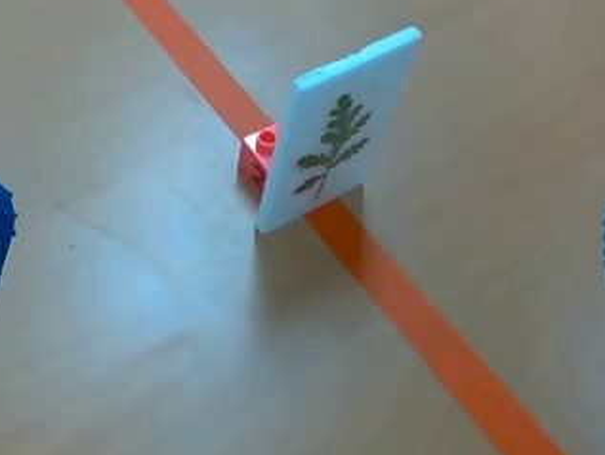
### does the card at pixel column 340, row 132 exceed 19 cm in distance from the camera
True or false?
true

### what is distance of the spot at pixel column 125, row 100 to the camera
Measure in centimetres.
About 32.9 cm from the camera.

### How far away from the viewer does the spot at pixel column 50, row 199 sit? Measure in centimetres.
It's about 29.9 cm away.

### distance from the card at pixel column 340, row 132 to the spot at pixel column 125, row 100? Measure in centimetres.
My estimate is 10.8 cm.

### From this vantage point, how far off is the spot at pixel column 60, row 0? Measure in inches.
Roughly 13.8 in.

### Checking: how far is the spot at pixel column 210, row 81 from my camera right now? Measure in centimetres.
I'd say 34.3 cm.

